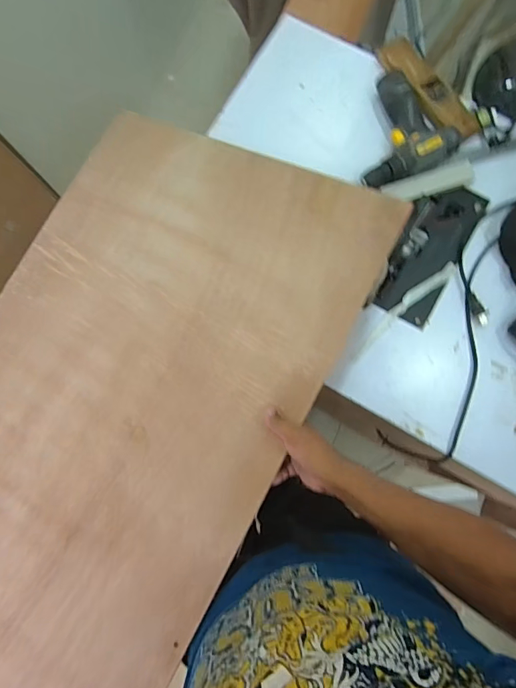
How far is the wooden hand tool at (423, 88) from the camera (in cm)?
75.5
